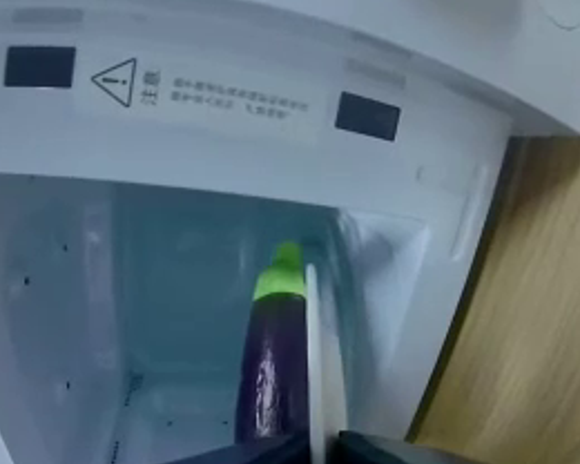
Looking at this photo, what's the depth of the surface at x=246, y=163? 10.9 cm
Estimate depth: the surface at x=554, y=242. 11.8 cm
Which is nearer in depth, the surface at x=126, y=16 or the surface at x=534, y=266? the surface at x=126, y=16
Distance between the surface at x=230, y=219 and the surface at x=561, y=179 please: 29.3 cm
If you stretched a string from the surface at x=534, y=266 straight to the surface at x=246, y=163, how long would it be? 12.8 cm
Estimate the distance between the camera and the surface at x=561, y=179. 11.7 cm
